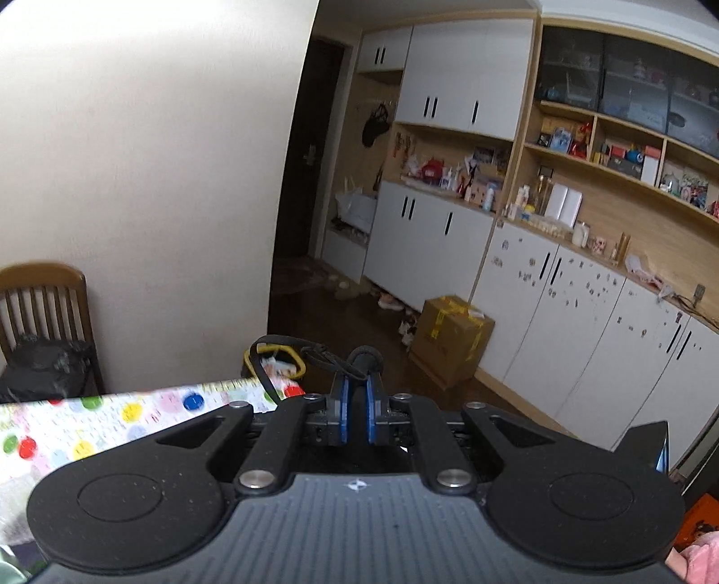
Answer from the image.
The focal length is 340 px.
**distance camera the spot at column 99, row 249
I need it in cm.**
86.8 centimeters

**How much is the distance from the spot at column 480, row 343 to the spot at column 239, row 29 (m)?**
1.911 meters

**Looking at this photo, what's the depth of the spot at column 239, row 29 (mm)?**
800 millimeters

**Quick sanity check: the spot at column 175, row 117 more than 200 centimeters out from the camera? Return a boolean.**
false

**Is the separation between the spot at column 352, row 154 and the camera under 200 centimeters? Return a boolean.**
false

